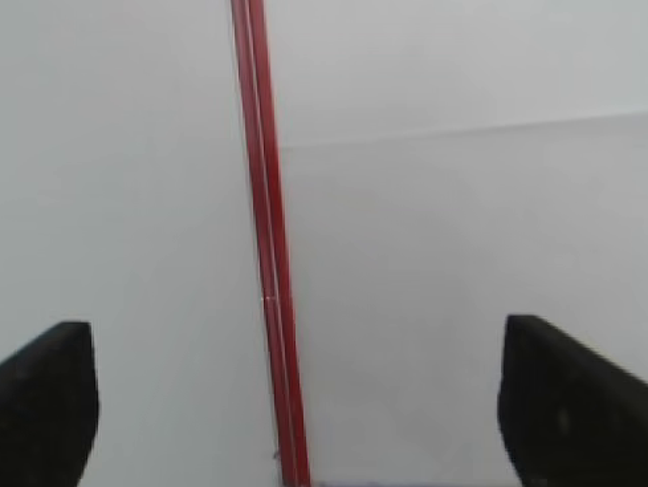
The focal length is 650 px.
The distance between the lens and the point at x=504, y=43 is 8.1in.
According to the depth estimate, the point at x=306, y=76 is 8.5in from the camera.
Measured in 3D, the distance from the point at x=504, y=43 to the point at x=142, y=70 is 4.8in.
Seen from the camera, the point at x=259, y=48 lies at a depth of 8.5in.
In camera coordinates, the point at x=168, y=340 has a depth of 9.7in.
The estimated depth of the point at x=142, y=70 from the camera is 8.8in.
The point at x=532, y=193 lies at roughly 8.5in from the camera.
